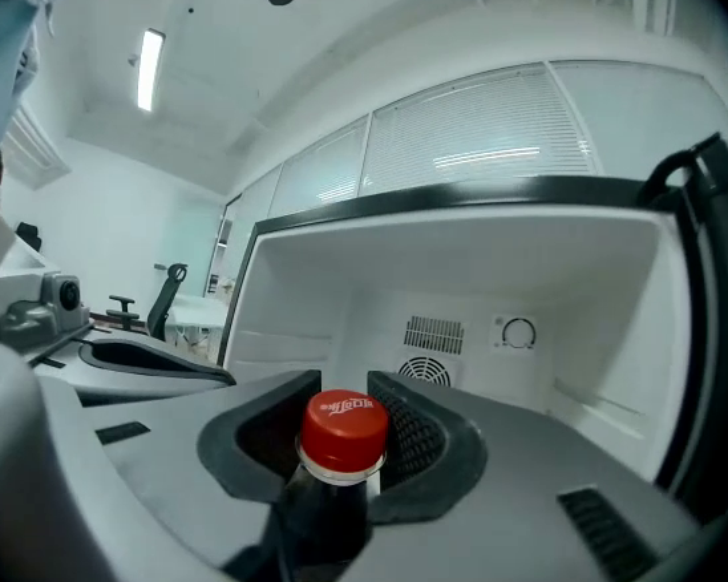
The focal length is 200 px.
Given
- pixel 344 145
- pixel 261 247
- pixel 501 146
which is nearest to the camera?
pixel 261 247

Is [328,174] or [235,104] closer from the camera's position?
[328,174]

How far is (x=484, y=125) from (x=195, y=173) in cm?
371.8

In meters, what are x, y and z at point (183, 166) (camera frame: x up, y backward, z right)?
(1.890, -2.054, -2.783)

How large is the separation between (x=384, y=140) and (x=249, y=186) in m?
1.890

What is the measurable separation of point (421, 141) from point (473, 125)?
0.825 ft

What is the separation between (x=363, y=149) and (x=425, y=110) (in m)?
0.411

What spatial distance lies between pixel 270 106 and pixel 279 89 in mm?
295

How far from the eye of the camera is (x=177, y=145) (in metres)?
1.849

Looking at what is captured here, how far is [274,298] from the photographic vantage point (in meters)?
0.243

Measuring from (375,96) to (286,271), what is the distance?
1.545 m

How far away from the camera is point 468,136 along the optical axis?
668 millimetres

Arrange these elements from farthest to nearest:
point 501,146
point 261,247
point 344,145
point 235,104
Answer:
point 235,104
point 344,145
point 501,146
point 261,247

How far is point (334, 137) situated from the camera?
3.925 ft

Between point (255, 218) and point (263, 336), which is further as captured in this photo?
point (255, 218)

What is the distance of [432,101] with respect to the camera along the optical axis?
77.5 cm

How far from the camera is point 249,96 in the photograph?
1.478 m

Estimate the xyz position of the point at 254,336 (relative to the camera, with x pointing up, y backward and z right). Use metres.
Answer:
(-0.060, -0.229, -0.136)

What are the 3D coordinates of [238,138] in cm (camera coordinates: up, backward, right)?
(220.1, -210.7, -180.6)

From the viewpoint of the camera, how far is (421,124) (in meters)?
0.807

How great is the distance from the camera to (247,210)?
1858 mm

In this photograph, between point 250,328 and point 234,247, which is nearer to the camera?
point 250,328

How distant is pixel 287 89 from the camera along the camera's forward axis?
4.890 ft
